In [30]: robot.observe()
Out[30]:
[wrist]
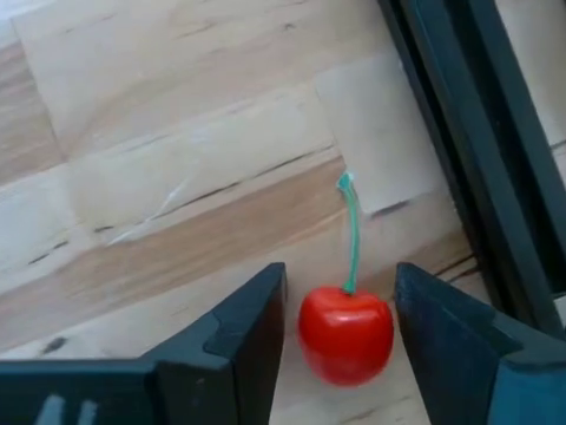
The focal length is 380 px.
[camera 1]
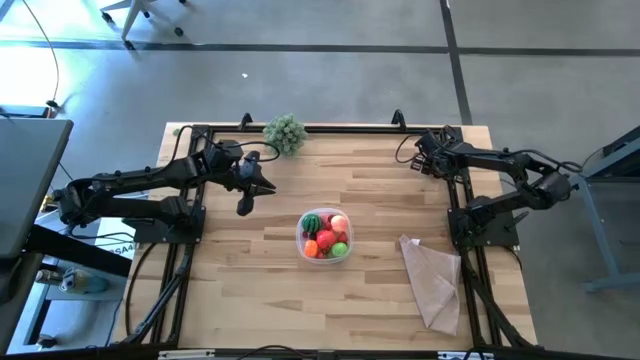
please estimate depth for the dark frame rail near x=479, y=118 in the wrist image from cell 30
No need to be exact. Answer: That's 0.10 meters.
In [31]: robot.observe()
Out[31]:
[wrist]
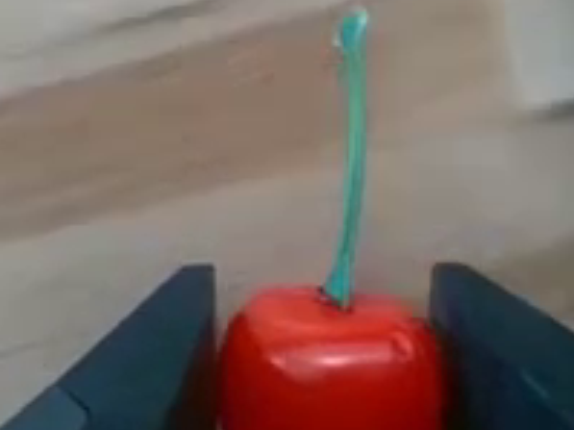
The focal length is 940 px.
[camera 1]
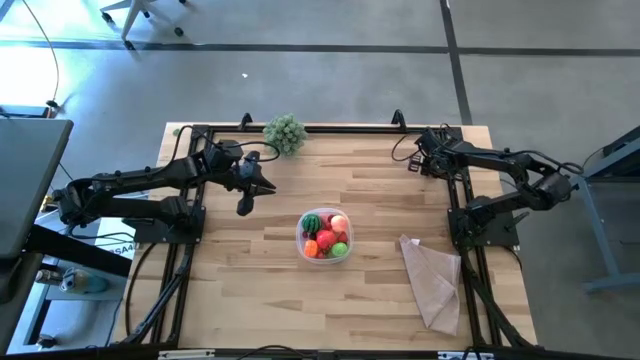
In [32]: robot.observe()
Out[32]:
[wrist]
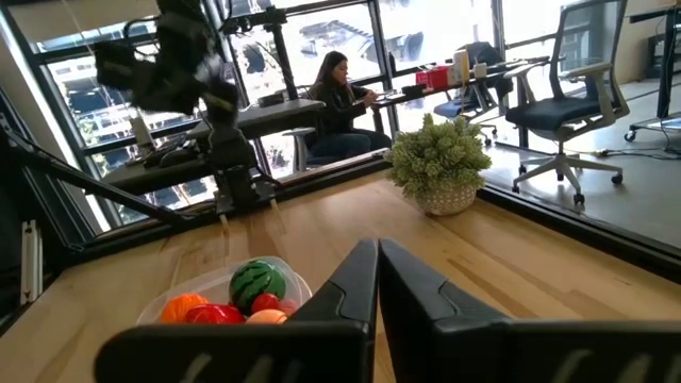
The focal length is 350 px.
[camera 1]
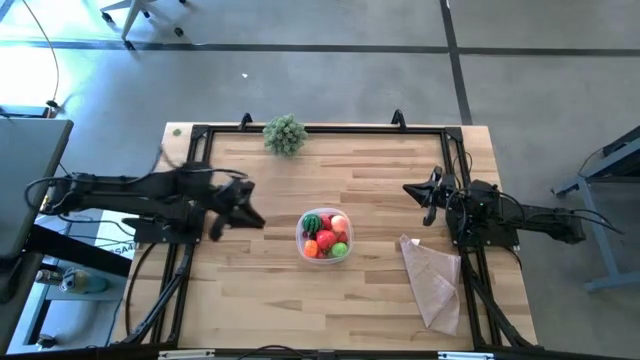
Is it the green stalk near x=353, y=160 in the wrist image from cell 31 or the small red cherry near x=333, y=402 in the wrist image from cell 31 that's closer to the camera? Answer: The small red cherry, by the look of it.
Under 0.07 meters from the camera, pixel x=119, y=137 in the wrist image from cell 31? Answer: nope
